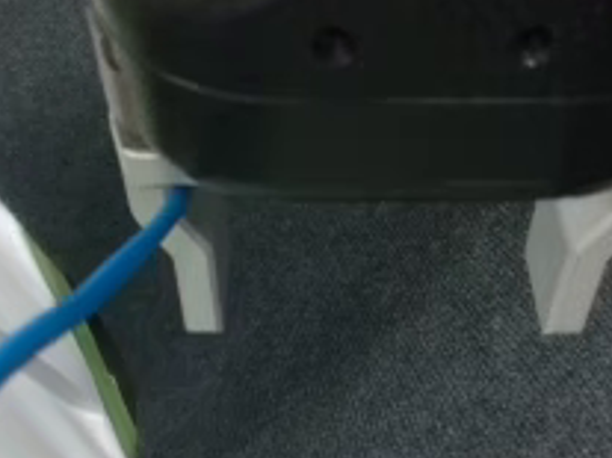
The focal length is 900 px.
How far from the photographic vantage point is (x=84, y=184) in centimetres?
79.1

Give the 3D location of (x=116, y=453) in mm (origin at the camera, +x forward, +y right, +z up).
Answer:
(633, -134, -159)

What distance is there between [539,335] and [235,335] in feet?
0.88

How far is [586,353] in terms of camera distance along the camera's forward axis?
0.47 m

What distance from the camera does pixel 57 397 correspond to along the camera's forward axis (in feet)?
2.01

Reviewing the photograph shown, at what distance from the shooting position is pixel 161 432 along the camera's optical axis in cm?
65.0

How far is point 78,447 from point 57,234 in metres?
0.26

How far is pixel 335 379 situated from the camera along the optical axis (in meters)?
0.57

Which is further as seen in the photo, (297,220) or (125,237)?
(125,237)

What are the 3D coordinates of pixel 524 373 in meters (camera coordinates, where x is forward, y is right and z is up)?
(0.476, 0.117, -0.077)

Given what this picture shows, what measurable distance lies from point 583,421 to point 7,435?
1.017 ft

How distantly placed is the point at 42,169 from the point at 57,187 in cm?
2.0

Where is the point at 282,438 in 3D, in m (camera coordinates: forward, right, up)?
(0.554, -0.015, -0.131)

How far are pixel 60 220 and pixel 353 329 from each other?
0.33 meters

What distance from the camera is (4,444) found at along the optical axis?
19.09 inches

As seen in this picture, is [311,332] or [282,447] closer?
[282,447]

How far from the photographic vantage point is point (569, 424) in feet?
1.48

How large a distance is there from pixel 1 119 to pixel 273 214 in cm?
25.6

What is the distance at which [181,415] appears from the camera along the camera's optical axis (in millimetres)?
653

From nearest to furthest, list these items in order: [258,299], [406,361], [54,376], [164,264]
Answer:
[406,361]
[54,376]
[258,299]
[164,264]

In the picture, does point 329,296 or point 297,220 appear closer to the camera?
point 329,296

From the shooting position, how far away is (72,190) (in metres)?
0.79

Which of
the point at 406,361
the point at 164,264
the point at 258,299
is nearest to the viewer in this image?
the point at 406,361
